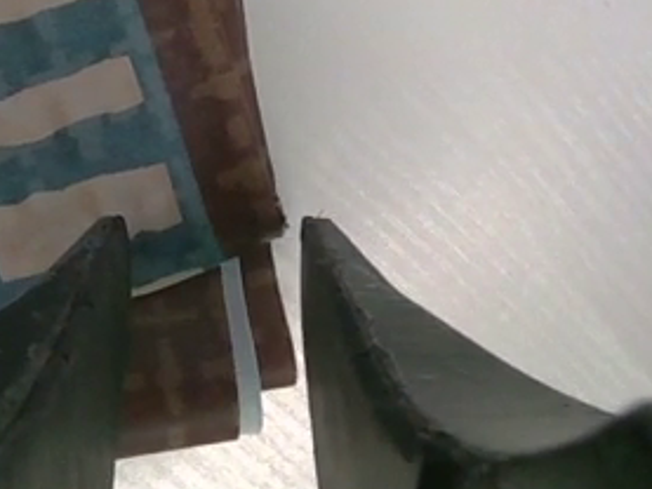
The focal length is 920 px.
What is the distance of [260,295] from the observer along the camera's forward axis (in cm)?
16.0

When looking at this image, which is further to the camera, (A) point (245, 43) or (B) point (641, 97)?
(B) point (641, 97)

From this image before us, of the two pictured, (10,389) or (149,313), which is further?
(149,313)

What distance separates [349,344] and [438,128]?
0.271 feet

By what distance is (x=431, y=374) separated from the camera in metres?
0.088

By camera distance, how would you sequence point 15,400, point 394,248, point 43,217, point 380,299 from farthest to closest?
1. point 394,248
2. point 43,217
3. point 380,299
4. point 15,400

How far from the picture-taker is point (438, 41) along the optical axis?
0.168 meters

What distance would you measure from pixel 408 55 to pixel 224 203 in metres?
0.044

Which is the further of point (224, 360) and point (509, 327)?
point (509, 327)

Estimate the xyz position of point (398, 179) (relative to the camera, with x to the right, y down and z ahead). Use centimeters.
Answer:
(1.3, -1.2, 17.0)

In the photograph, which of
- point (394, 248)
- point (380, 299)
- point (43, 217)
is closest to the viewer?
point (380, 299)

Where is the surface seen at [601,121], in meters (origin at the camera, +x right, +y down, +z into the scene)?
(0.053, -0.024, 0.182)

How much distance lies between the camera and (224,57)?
0.147 meters

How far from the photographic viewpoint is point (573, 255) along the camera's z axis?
18.5 cm

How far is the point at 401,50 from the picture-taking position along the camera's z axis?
0.166 meters

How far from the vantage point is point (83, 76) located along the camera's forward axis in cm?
14.1

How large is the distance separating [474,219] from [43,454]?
115mm

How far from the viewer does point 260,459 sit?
0.173 metres

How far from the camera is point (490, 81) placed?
0.172 meters

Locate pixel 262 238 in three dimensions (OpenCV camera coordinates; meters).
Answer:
(-0.011, -0.001, 0.158)

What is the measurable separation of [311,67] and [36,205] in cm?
5.4

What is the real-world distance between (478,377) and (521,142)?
0.318 ft

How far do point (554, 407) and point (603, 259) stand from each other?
114 mm
